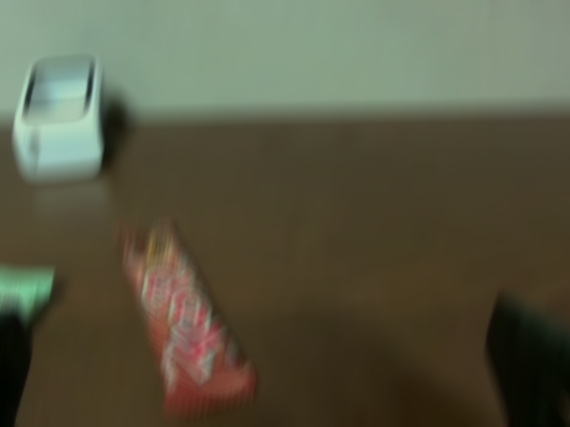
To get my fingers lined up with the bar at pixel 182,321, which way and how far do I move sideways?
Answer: 45 millimeters left or so.
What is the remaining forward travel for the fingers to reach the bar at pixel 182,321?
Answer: 154 millimeters along the approach axis.
